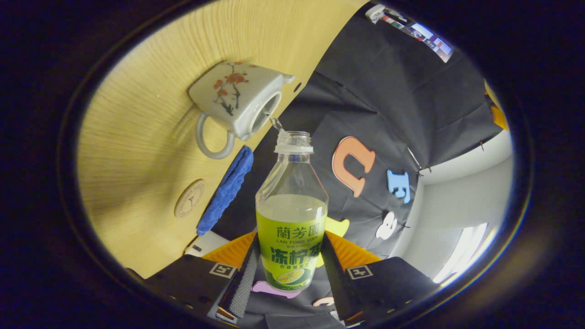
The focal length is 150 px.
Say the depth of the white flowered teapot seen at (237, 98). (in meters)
The white flowered teapot seen at (237, 98) sits about 0.087 m away.
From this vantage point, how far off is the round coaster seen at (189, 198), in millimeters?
Looks like 216 mm.
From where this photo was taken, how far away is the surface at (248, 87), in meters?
It's roughly 0.090 m from the lens.
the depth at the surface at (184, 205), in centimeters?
20.1 cm or so.
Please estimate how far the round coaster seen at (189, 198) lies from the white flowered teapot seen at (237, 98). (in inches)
9.2 in
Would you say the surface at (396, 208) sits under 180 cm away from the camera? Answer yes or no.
yes
